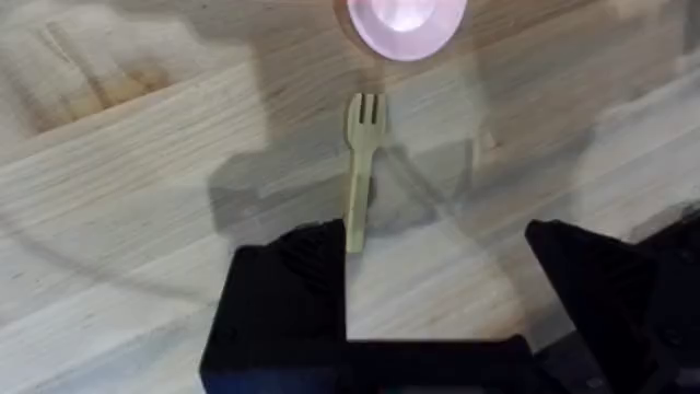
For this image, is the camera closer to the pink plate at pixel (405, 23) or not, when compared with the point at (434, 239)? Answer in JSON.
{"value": true}

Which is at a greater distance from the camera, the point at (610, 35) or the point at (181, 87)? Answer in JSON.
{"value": "point at (610, 35)"}

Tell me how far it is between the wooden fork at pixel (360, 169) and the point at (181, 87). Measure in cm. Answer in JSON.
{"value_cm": 12.2}

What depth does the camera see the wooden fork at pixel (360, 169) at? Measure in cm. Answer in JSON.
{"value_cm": 27.5}

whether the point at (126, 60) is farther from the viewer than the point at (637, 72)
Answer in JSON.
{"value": false}

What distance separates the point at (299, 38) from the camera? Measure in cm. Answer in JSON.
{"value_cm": 23.6}

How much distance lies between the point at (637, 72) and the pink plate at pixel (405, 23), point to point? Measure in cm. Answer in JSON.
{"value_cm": 22.0}

